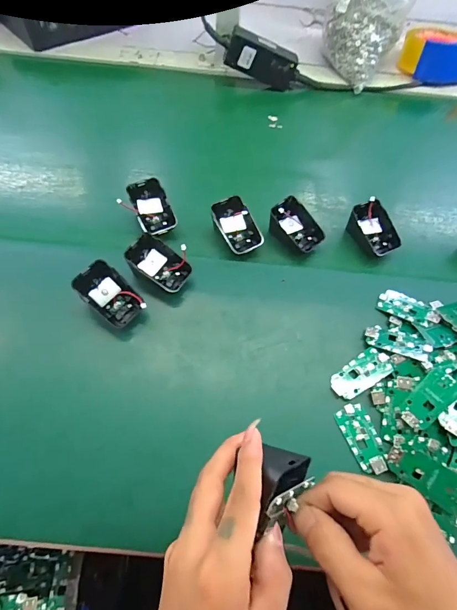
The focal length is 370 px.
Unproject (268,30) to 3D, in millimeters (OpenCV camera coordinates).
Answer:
(84, -575, 785)

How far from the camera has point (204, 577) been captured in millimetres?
185

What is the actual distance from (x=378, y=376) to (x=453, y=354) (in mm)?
79

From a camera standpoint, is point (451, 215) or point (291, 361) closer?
point (291, 361)

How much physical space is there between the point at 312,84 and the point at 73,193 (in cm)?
45.2

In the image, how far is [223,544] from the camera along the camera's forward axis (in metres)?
0.196

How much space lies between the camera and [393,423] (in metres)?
0.363

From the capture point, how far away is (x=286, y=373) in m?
0.385

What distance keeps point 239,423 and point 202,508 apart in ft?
0.458

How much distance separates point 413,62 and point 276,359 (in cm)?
62.0

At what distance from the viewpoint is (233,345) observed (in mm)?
390

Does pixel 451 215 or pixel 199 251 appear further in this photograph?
pixel 451 215

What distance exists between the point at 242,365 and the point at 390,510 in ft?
0.646

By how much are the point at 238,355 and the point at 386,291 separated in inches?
7.60

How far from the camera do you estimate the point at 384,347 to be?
15.44 inches

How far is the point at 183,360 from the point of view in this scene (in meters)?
0.381

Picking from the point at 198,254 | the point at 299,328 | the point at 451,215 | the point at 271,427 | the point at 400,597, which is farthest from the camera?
the point at 451,215

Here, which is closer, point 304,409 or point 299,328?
point 304,409

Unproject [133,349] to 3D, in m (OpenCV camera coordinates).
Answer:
(-0.100, 0.046, 0.390)

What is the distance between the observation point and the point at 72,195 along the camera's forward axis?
1.626 ft

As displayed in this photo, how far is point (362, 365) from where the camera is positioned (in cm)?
38.8

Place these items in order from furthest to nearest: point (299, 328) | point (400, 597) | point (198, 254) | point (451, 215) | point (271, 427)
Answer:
point (451, 215), point (198, 254), point (299, 328), point (271, 427), point (400, 597)

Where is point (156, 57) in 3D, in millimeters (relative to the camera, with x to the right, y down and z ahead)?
(-128, -440, 667)
